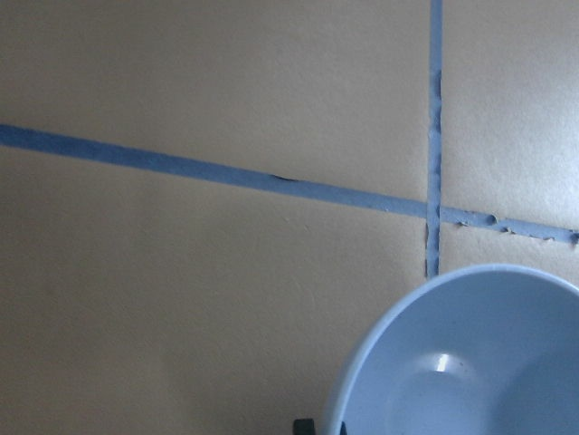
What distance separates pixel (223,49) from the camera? 22.8 cm.
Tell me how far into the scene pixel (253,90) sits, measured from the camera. 23.1 cm.
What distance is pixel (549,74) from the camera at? 31.5 cm.
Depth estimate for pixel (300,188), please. 23.0 cm.
